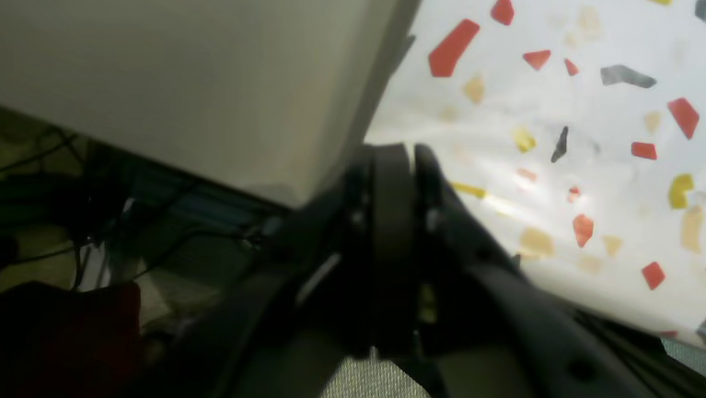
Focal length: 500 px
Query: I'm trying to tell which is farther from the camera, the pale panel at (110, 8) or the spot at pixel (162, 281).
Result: I think the spot at pixel (162, 281).
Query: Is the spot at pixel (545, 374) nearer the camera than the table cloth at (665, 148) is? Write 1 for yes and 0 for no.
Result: 1
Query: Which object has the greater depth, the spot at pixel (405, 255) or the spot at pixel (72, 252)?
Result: The spot at pixel (72, 252), by depth.
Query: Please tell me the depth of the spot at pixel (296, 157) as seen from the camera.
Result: 16.4 cm.
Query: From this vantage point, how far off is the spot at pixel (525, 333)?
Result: I'd say 6.8 cm.
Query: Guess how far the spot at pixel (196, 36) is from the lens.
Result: Roughly 16.1 cm.
